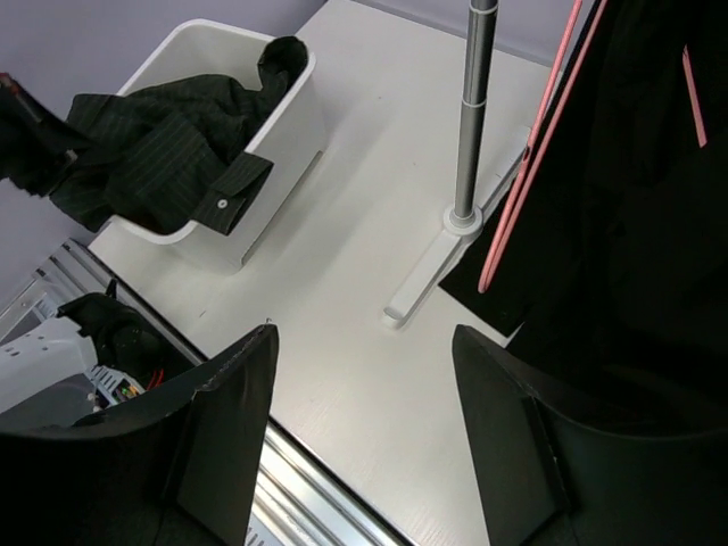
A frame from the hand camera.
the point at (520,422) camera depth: 9 centimetres.
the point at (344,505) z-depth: 53 centimetres.
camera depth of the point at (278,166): 63 centimetres.
